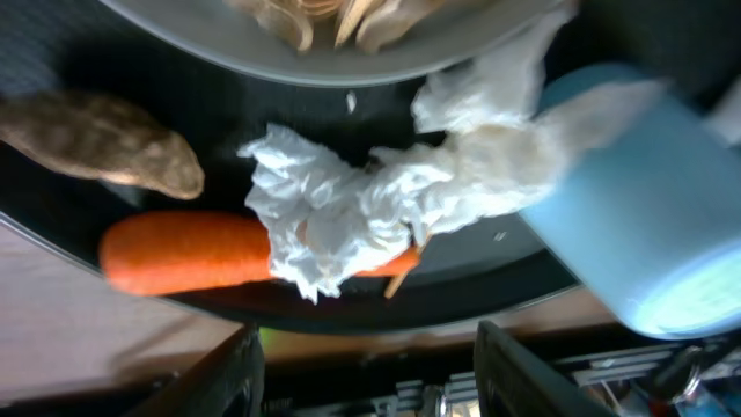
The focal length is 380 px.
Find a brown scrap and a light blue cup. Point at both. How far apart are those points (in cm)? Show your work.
Brown scrap: pixel (104, 139), depth: about 11.7 cm
Light blue cup: pixel (636, 220), depth: about 12.4 cm
Difference in the image plane: about 17.4 cm
Depth difference = 12.4 - 11.7 = 0.7 cm
Distance = sqrt(difference in the image plane^2 + depth difference^2) = sqrt(17.4^2 + 0.7^2) = 17.4 cm
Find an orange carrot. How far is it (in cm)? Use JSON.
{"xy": [174, 253], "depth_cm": 14.1}
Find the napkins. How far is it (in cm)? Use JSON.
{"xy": [347, 197], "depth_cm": 15.5}
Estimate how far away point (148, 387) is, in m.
0.261
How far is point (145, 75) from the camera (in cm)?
12.8
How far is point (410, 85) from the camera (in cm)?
14.5
